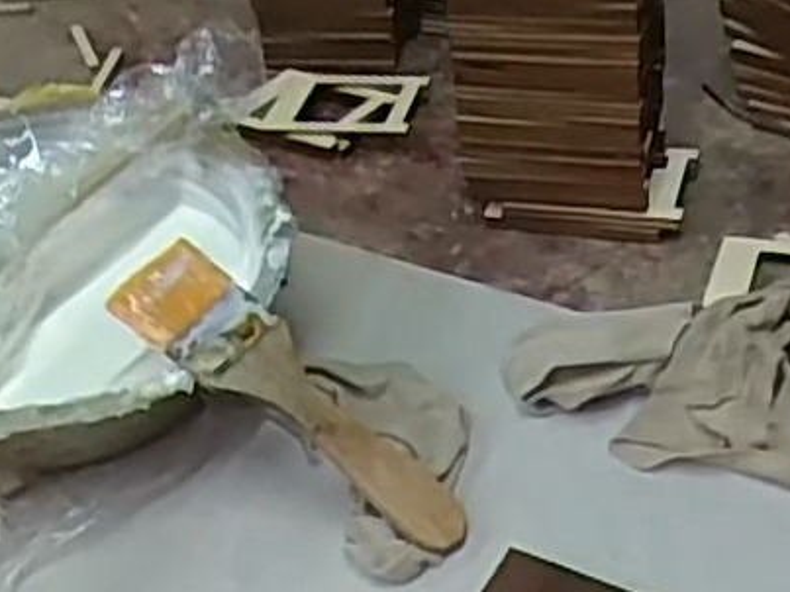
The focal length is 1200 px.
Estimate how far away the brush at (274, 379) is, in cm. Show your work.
Edges: (129, 275), (465, 539)
True size across the view ≈ 15.7 cm
Size in pixels = √((465 − 129)² + (539 − 275)²) = 427 px
Depth = focal length × true size / size in pixels = 1200 × 15.7 / 427 = 44.1 cm
